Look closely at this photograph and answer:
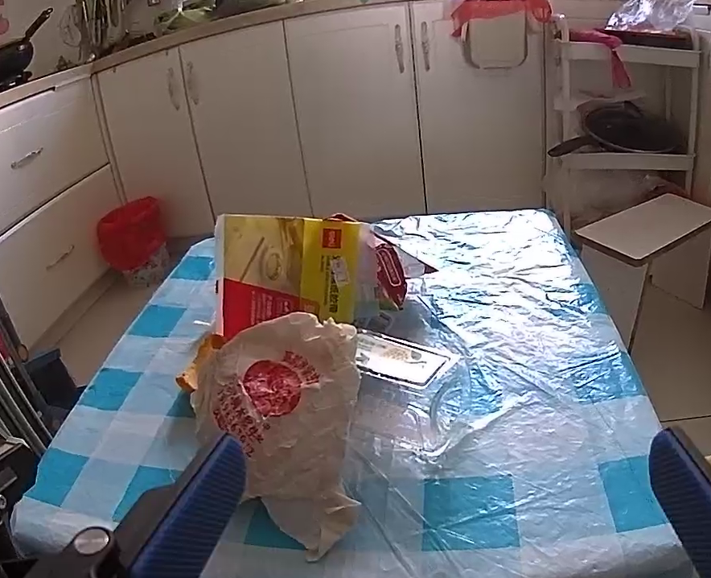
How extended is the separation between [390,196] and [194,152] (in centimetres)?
68.5

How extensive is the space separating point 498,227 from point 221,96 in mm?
1189

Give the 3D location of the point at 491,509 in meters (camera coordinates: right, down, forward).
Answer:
(0.078, 0.133, 0.267)

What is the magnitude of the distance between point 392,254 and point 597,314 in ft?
0.641

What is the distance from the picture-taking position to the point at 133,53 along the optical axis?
1.426 meters

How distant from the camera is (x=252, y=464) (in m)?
0.285

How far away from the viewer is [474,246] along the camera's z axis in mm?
563

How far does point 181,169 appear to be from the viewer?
1616 millimetres

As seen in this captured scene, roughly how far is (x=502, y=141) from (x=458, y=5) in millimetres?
435

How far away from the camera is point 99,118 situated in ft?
5.104

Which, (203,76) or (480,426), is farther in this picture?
(203,76)

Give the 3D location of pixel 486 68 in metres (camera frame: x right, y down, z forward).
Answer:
(0.346, -0.622, 1.260)

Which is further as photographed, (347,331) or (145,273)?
(145,273)

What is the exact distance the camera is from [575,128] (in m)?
1.152

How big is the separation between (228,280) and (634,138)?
114.5 centimetres

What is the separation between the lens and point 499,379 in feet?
1.209

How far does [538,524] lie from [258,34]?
1.472m

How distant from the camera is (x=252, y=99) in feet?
4.761

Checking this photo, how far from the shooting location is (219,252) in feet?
1.202

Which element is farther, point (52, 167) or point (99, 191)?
point (99, 191)

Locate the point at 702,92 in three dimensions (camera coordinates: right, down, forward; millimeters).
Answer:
(829, -500, 930)

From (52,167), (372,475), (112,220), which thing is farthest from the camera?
(112,220)

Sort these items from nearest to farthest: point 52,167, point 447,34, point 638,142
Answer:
point 638,142
point 447,34
point 52,167
